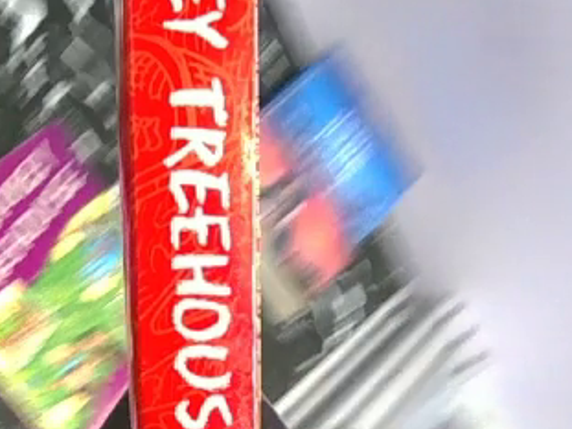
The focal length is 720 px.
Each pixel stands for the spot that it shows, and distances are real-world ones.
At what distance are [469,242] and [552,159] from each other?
0.115 m

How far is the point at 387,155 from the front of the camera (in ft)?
2.264

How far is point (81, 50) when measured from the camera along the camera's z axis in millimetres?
522

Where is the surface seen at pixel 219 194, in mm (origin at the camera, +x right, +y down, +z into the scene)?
(-7, -2, 81)

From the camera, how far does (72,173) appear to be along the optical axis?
0.452 metres

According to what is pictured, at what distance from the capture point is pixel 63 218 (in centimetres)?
44.5

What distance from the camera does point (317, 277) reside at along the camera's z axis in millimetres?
592

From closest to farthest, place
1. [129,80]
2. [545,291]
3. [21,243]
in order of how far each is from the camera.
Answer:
[129,80]
[21,243]
[545,291]

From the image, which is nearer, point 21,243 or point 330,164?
point 21,243

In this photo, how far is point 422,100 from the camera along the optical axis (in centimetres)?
67.2

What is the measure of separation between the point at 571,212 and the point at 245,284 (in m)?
0.608

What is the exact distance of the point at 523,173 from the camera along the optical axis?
648 mm

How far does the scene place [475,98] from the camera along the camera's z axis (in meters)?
0.645

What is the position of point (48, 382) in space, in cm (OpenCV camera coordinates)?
(-14.4, 10.1, 41.7)

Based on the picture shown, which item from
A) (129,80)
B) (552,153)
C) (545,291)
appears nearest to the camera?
(129,80)

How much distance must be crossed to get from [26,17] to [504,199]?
16.86 inches

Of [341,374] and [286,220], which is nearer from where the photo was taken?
[286,220]

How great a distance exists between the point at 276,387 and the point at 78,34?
1.015ft

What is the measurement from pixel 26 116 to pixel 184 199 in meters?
0.436

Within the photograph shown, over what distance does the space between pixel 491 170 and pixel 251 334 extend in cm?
61.1

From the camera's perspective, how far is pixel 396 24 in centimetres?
65.6

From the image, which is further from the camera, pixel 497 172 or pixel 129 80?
pixel 497 172

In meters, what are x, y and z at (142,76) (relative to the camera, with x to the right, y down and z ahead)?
(-0.016, -0.015, 0.079)
